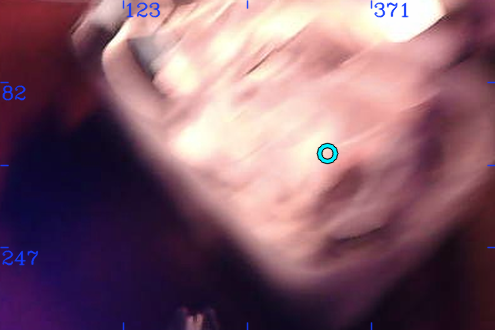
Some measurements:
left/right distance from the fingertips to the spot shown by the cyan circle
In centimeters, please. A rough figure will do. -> 4 cm to the right
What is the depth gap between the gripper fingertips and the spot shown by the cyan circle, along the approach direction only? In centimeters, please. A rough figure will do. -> 14 cm
